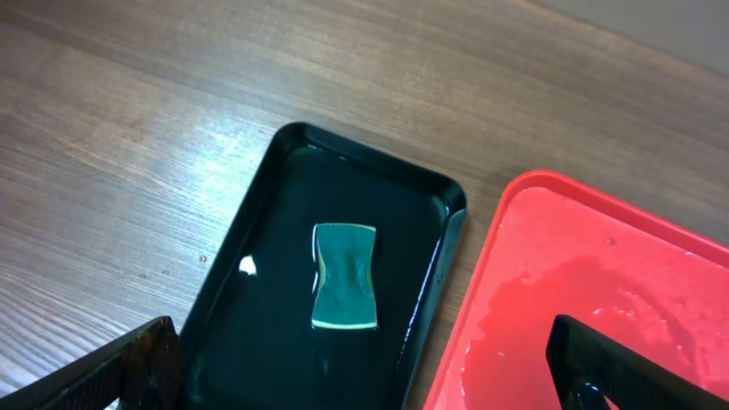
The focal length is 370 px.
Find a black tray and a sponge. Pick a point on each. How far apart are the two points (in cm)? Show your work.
Black tray: at (267, 362), depth ~ 32.6 cm
Sponge: at (345, 309), depth ~ 31.5 cm
Offset in the image plane ~ 8.7 cm
Depth offset = 32.6 - 31.5 = 1.1 cm
Straight-line distance = sqrt(offset in the image plane**2 + depth offset**2) = sqrt(8.7**2 + 1.1**2) = 8.8 cm
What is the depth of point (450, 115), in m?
0.398
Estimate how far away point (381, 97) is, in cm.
39.9
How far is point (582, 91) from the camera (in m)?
0.413
